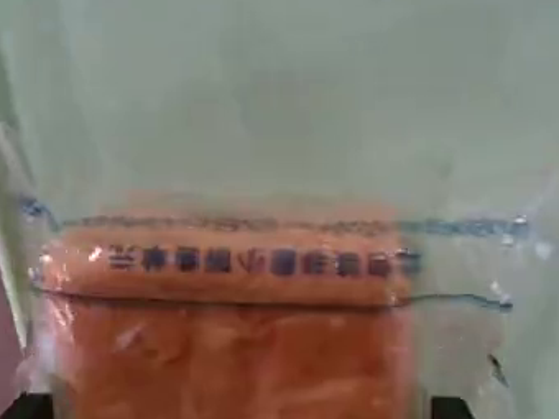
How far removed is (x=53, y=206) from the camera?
0.551 feet

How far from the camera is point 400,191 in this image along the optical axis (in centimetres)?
16.2

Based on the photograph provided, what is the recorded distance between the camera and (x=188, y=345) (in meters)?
0.12

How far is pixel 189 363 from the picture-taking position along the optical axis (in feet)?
0.41

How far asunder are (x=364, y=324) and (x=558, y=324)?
0.240ft

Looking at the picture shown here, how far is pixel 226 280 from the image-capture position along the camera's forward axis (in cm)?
12.2

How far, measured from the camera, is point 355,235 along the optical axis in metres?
0.13

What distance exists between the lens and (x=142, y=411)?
128 millimetres

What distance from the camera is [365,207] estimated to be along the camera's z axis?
16.4cm

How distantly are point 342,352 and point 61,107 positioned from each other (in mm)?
95

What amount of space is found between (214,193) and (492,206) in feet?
0.23

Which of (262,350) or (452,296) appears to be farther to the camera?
(452,296)

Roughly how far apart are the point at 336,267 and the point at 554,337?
8.1cm

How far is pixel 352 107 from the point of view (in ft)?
0.52

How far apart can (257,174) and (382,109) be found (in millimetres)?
35

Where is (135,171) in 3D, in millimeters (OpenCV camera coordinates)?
(-37, -10, 165)

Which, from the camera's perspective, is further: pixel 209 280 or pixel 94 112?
pixel 94 112

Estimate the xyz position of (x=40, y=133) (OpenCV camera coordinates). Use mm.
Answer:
(-62, -20, 164)

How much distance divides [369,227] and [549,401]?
0.09 meters

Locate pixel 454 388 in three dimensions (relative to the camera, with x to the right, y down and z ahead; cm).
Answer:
(4.7, 4.8, 17.0)
